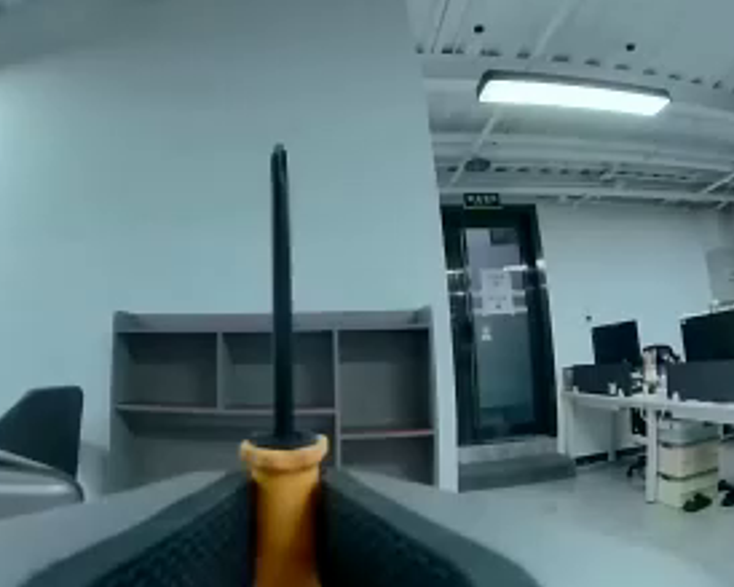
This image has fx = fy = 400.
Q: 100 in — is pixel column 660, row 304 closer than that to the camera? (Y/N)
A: N
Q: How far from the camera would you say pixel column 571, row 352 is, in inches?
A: 156.8 in
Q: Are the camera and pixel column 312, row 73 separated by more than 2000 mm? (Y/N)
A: N
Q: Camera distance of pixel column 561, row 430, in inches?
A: 151.2 in
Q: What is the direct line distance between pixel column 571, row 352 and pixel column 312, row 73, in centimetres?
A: 377.5 cm
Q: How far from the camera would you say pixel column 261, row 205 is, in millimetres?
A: 1188 mm
